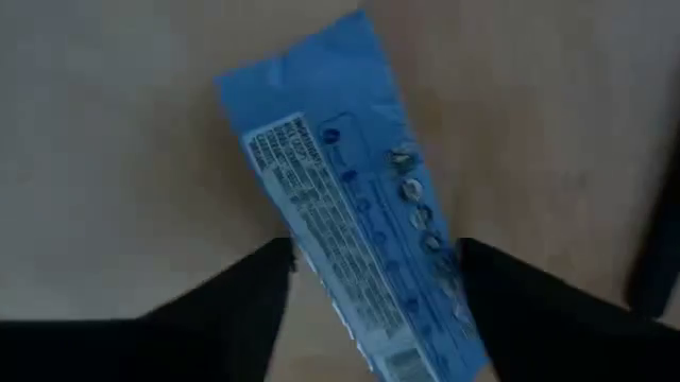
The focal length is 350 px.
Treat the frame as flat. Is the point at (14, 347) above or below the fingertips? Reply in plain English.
In the frame, the point at (14, 347) is below the fingertips.
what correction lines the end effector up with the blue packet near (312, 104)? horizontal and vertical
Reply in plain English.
1.9 centimetres to the left and 4.4 centimetres up, roughly.
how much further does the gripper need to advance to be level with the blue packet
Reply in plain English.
0.9 centimetres from the fingertips.
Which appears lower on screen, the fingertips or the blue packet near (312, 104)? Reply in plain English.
In the photo, the fingertips appear lower than the blue packet near (312, 104).
